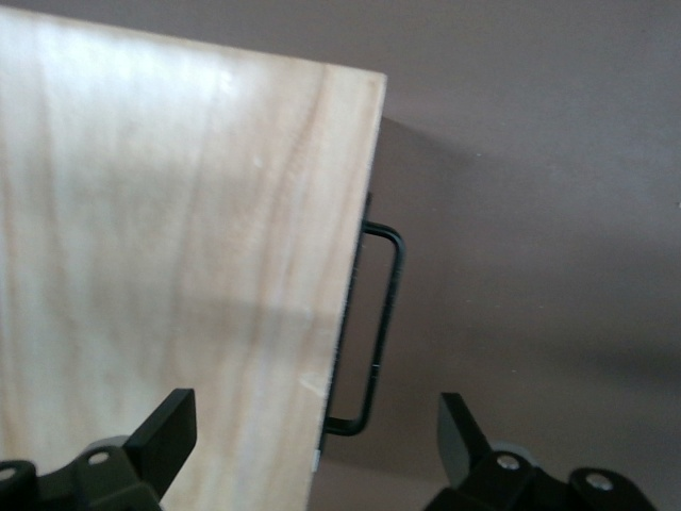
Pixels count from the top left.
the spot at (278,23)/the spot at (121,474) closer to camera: spot at (121,474)
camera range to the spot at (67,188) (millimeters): 239
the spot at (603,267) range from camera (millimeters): 433
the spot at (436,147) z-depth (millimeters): 421
